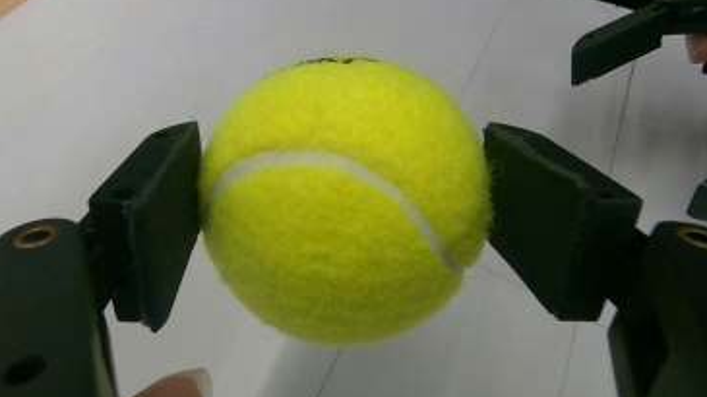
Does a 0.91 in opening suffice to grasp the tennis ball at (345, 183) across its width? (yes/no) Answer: No.
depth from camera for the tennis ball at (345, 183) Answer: Around 2.5 in.
